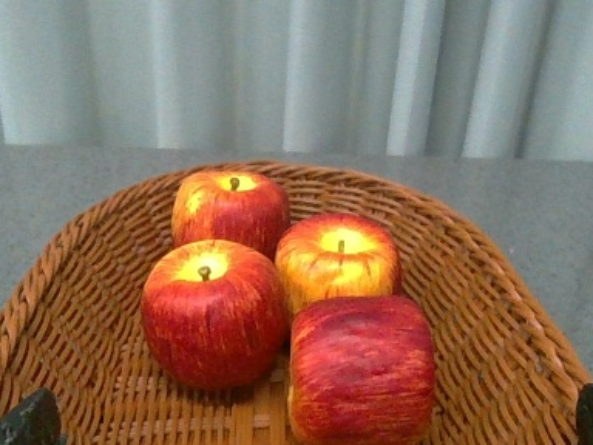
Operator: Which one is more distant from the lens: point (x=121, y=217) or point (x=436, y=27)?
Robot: point (x=436, y=27)
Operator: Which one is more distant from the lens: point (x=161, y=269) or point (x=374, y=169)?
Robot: point (x=374, y=169)
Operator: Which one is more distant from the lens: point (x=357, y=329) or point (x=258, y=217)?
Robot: point (x=258, y=217)
